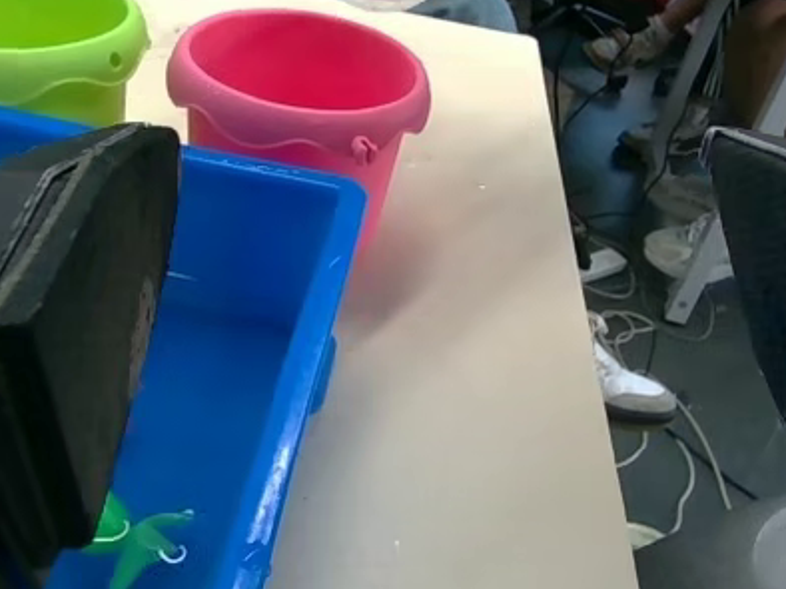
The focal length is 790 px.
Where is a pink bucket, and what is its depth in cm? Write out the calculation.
Pixel: (302, 88)
Endpoints: (188, 29), (397, 153)
Span in the image = sqrt((397 - 188)^2 + (153 - 29)^2) = 243 px
Physical span: about 10.7 cm
Depth = focal length * physical span / span in the image = 790 * 10.7 / 243 = 34.8 cm
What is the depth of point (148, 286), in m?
0.086
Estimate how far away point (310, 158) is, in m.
0.302
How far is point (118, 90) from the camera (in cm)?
32.9
